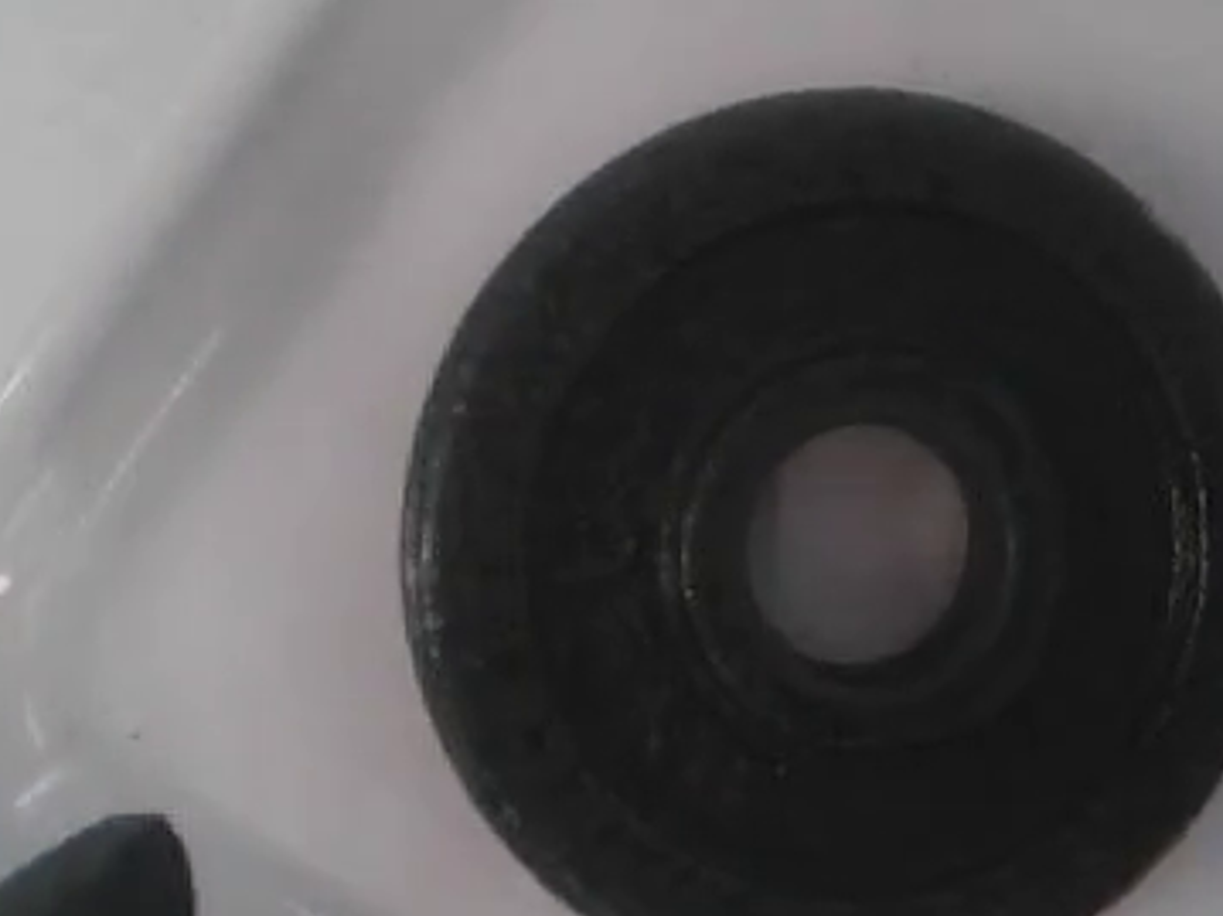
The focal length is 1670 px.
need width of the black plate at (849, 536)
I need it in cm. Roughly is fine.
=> 9 centimeters
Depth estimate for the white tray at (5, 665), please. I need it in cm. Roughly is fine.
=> 17 centimeters
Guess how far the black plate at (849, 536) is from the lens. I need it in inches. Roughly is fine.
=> 7 inches
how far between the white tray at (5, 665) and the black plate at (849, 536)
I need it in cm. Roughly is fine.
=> 9 centimeters
